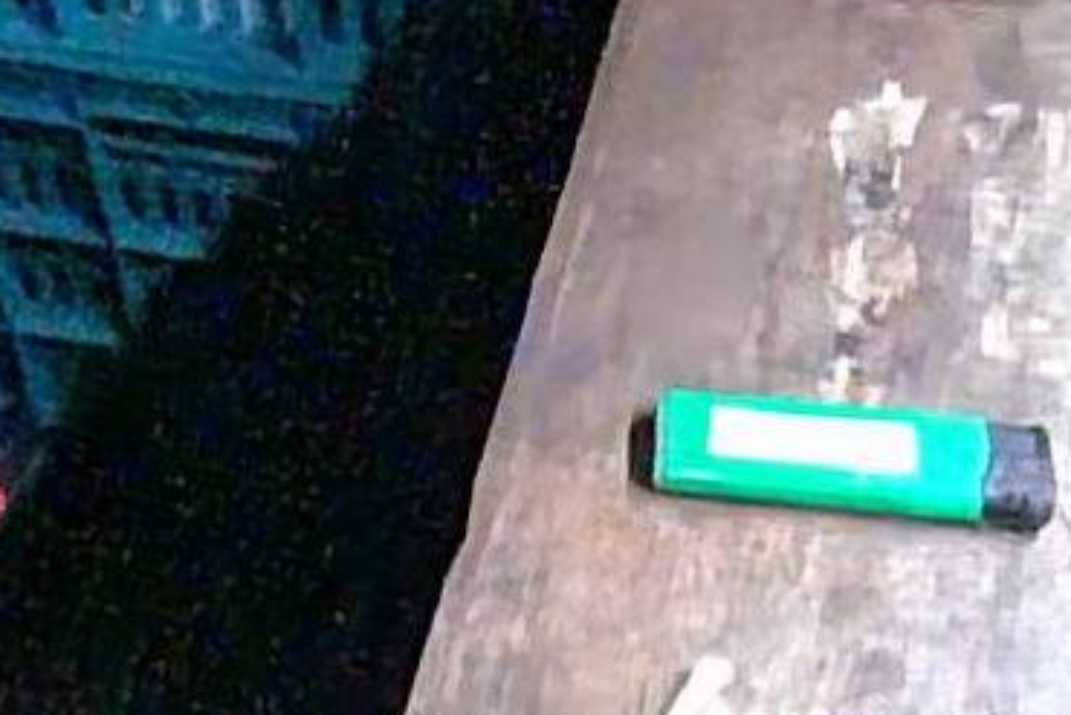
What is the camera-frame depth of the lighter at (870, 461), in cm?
36.1
